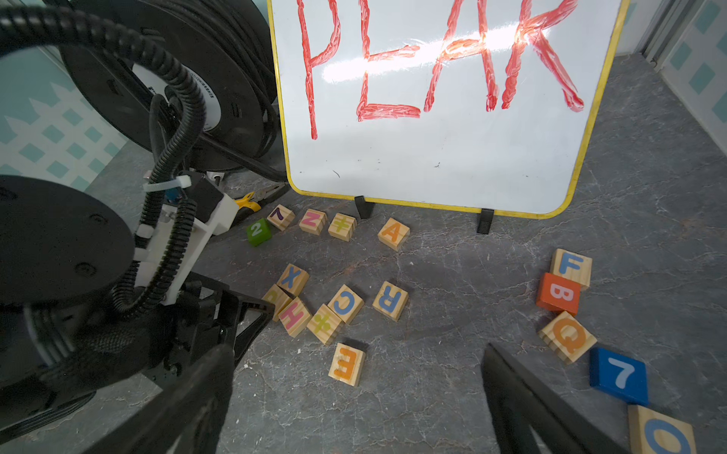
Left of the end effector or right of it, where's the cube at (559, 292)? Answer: Right
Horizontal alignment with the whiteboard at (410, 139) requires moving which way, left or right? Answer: Right
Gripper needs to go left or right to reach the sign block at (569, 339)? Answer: Right
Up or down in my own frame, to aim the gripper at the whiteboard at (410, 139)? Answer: Up
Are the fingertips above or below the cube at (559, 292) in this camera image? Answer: Below
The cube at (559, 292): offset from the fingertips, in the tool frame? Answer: Right 194 mm, down 81 mm, forward 130 mm
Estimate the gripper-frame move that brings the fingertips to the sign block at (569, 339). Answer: Right 187 mm, down 102 mm, forward 96 mm
